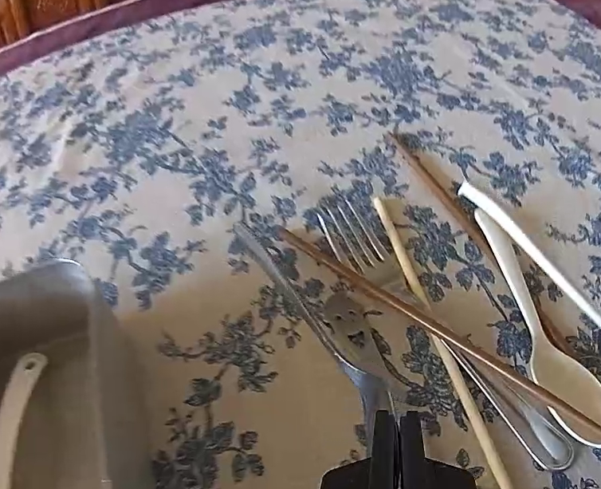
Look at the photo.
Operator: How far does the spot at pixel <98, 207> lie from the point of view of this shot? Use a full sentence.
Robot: The spot at pixel <98, 207> lies at roughly 32.6 cm from the camera.
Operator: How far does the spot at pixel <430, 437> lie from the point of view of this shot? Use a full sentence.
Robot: The spot at pixel <430, 437> lies at roughly 19.4 cm from the camera.
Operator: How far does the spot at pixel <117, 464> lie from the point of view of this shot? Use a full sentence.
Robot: The spot at pixel <117, 464> lies at roughly 15.8 cm from the camera.
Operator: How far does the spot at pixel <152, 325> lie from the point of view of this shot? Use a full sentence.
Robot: The spot at pixel <152, 325> lies at roughly 25.3 cm from the camera.
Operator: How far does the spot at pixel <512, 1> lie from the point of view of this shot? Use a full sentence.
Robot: The spot at pixel <512, 1> lies at roughly 56.0 cm from the camera.
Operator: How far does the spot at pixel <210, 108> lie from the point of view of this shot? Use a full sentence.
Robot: The spot at pixel <210, 108> lies at roughly 39.5 cm from the camera.
